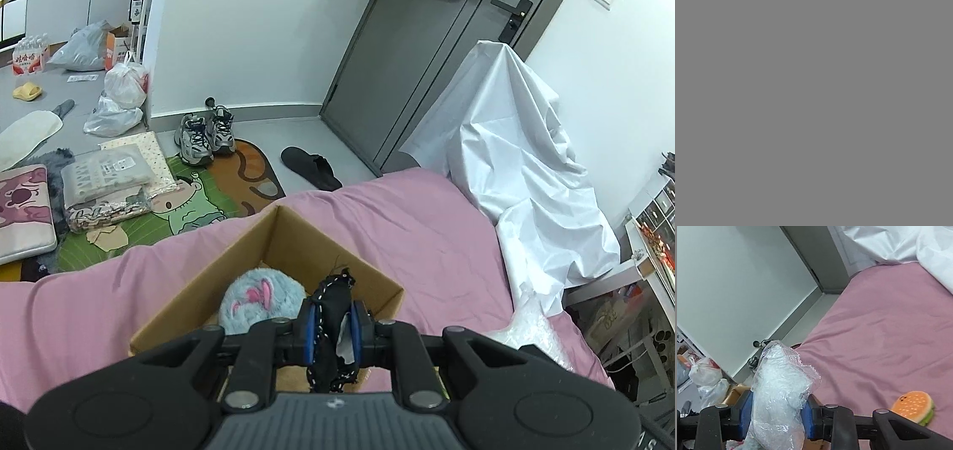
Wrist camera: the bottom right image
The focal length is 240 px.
How far from the camera would you say the small burger-shaped plush at <913, 407> is, in cm? Format: JSON -> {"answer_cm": 26.3}
From pixel <741, 241>, how far is the small burger-shaped plush at <913, 407>, in cm? Format: JSON -> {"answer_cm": 138.8}
For this image, determine the depth of pixel <741, 241>. Report lengths in cm. Format: JSON -> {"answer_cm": 132.7}
At what distance from the camera does pixel <919, 293> appear, in cm? Format: JSON -> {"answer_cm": 45.0}
